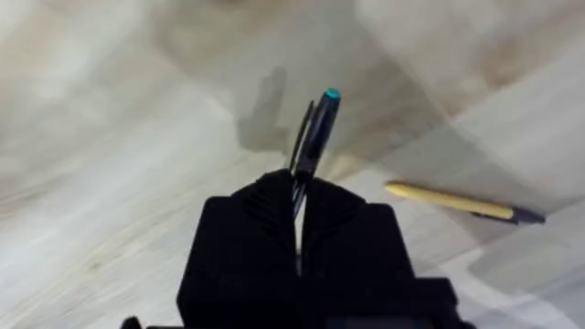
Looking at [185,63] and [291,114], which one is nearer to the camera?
[185,63]

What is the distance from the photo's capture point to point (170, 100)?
24.2cm

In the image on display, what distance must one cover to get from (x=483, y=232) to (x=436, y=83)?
162mm

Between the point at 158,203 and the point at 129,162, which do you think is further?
the point at 158,203

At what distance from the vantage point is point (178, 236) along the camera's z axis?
311mm

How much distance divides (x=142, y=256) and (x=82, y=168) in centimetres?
10.4

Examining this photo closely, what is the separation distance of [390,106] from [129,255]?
0.28 metres

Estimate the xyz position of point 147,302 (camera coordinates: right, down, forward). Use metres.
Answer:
(-0.160, 0.155, 0.360)

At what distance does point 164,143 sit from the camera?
10.24 inches

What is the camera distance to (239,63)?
0.748 feet

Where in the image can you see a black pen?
(315, 132)

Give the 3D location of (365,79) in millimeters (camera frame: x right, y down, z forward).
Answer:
(48, -57, 235)

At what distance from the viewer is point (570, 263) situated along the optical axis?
33.5 centimetres

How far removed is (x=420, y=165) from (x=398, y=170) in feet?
0.06

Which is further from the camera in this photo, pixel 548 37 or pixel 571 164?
pixel 571 164

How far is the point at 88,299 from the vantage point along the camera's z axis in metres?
0.36

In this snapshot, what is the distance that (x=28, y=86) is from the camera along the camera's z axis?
234 mm

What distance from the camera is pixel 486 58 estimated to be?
0.23 m
